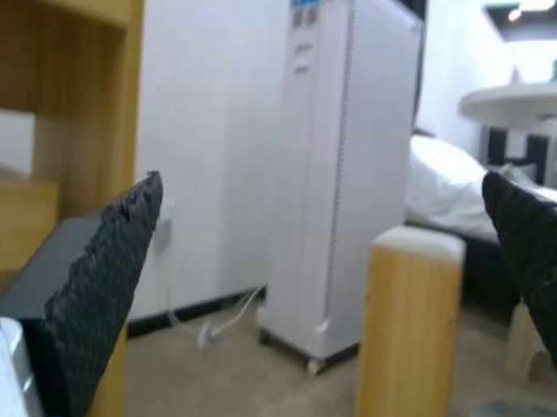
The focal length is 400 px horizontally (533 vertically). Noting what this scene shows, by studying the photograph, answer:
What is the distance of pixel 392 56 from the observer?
135.7 cm

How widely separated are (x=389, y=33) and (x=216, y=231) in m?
0.888

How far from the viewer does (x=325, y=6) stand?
1242 mm

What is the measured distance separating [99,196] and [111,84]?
0.456 feet

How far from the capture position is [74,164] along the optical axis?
71.9 centimetres

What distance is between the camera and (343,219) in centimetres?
125.9

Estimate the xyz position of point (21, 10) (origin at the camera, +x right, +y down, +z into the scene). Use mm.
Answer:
(-480, -279, 740)

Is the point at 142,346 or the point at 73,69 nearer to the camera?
the point at 73,69

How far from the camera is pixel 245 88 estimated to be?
5.500 ft

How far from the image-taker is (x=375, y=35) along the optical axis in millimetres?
1278

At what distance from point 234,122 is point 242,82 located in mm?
136

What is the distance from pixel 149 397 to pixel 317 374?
1.736 ft

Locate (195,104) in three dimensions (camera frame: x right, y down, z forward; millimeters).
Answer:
(-314, -299, 1509)

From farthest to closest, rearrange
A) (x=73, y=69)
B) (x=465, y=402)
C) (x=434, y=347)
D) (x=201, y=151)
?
(x=201, y=151) → (x=465, y=402) → (x=434, y=347) → (x=73, y=69)

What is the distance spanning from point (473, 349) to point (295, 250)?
0.850m

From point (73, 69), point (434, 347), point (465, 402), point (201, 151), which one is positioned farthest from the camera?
point (201, 151)

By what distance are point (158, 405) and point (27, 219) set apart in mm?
649

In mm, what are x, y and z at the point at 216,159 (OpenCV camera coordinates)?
(-251, -152, 1608)

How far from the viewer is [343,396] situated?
121.7 centimetres

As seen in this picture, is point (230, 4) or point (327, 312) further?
point (230, 4)

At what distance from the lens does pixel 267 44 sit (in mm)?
1750

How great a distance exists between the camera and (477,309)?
2036mm

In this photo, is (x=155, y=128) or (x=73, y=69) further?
(x=155, y=128)
